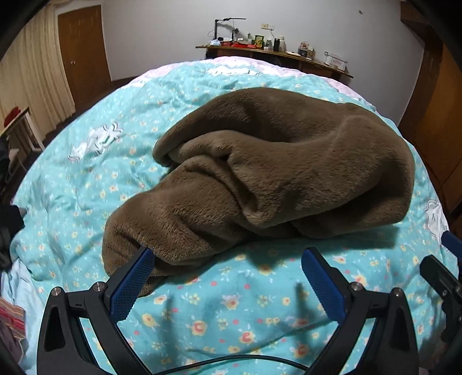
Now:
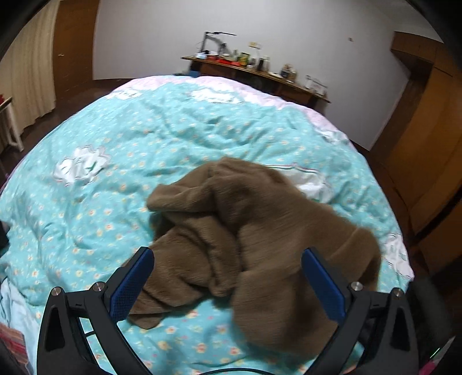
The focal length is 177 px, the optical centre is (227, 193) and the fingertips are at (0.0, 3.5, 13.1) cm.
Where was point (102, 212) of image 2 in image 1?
[109, 175]
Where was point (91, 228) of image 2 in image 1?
[96, 191]
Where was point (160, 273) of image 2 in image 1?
[153, 216]
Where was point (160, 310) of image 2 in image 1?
[157, 272]
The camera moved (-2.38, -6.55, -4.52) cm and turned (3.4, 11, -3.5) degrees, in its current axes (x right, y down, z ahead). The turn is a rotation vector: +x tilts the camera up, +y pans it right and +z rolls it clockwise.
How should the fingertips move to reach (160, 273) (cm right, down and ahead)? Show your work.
Match in image 1: (153, 216)
Lens distortion: significant, but it mostly cancels in the depth
Without the rotation = (153, 216) rotated by (-3.4, -11, 3.5) degrees = (106, 224)
Shift in x = 106 - 160 = -54 px
Pixels from centre = 106 - 227 = -121 px
Depth = (focal length × move right - pixels from centre × move ahead) / shift = (177 × (-2.38) - (-121) × (-4.52)) / (-54) = (-421.26 - 546.92) / (-54) = -968.18 / (-54) = 17.9 cm
Right of the camera ≈ -7.8 cm
Down from the camera ≈ 9.3 cm
From the fingertips = (right, down, depth) - fingertips = (-7.8, 9.3, 17.9) - (0.0, 3.5, 13.1) = (-7.8, 5.8, 4.8) cm
If I closed now, would that point be between the fingertips? no
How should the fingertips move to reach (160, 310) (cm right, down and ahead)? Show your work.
Match in image 1: (157, 272)
Lens distortion: significant, but it mostly cancels in the depth
Without the rotation = (157, 272) rotated by (-3.4, -11, 3.5) degrees = (105, 288)
Shift in x = 105 - 160 = -55 px
Pixels from centre = 105 - 227 = -122 px
Depth = (focal length × move right - pixels from centre × move ahead) / shift = (177 × (-2.38) - (-122) × (-4.52)) / (-55) = (-421.26 - 551.44) / (-55) = -972.7 / (-55) = 17.7 cm
Right of the camera ≈ -8.4 cm
Down from the camera ≈ 14.8 cm
From the fingertips = (right, down, depth) - fingertips = (-8.4, 14.8, 17.7) - (0.0, 3.5, 13.1) = (-8.4, 11.3, 4.6) cm
If I closed now, would that point be between the fingertips? no
